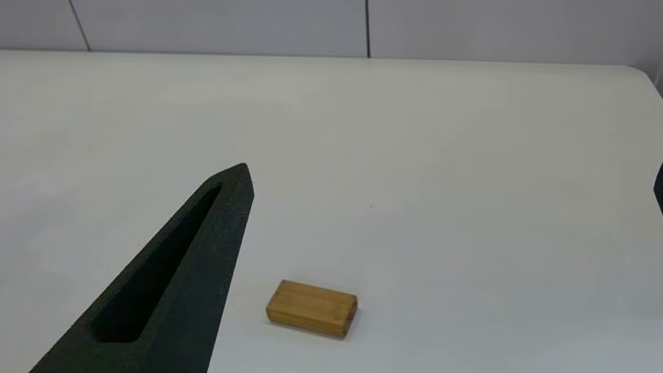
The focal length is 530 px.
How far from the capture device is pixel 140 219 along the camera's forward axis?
0.460m

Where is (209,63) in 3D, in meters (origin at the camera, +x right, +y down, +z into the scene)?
(-0.150, -0.154, 0.690)

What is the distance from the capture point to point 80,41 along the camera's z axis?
0.731 m

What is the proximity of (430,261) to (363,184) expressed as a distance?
10.9cm

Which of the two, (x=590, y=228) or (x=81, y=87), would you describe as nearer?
(x=590, y=228)

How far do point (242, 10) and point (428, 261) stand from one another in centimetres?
41.8

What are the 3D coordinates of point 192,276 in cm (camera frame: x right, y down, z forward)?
(-2.3, 1.5, 9.3)

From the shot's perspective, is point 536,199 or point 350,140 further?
point 350,140

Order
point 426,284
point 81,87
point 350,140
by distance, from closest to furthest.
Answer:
point 426,284, point 350,140, point 81,87

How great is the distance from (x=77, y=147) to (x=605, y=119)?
0.535m

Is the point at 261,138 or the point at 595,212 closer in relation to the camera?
the point at 595,212

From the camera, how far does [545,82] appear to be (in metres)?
0.582

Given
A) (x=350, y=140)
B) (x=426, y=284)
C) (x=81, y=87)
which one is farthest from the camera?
(x=81, y=87)

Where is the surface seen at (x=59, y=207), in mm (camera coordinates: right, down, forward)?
(-230, 19, 486)

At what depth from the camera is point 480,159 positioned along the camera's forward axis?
0.477 meters

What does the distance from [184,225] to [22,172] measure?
1.647 ft

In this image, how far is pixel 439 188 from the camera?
0.451 meters

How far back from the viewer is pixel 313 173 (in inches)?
19.15

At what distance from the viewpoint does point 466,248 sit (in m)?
0.391

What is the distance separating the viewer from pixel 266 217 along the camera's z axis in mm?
444

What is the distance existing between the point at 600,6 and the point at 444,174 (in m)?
0.298

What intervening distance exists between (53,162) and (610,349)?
51.3 cm

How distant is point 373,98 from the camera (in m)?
0.584
